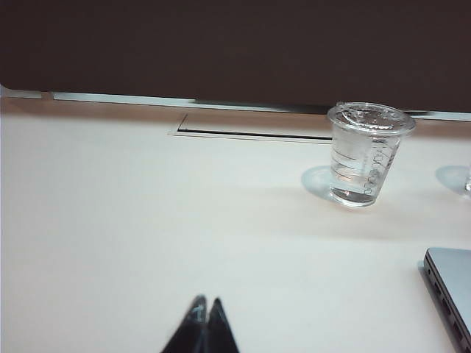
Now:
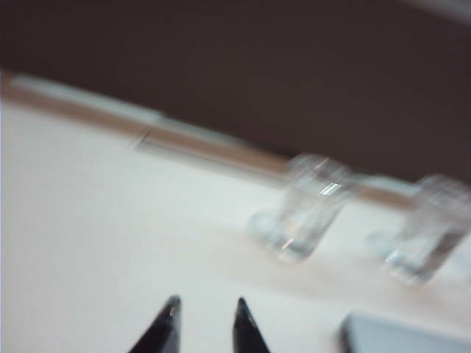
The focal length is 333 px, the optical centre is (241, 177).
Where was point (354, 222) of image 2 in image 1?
[418, 157]
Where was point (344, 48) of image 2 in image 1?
out of view
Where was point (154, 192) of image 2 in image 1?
[201, 170]
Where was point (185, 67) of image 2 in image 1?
[204, 40]
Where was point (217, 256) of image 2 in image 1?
[276, 218]
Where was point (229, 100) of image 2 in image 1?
[255, 62]
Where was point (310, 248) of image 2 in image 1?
[374, 193]
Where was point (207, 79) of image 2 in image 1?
[229, 46]
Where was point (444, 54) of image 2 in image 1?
out of view
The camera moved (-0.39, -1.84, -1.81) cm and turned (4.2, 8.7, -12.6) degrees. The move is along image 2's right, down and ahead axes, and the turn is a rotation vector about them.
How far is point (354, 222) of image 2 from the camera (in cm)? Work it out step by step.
Same point in image 1: (418, 157)
Lens distortion: small
Without the rotation = (418, 157) rotated by (-4.2, -8.7, 12.6) degrees = (356, 213)
Shift in y = 213 - 222 = -9 px, too small to triangulate
Depth ≈ 60.7 cm
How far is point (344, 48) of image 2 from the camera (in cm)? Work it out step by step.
Same point in image 1: out of view, so can't triangulate
Depth ≈ 66.7 cm
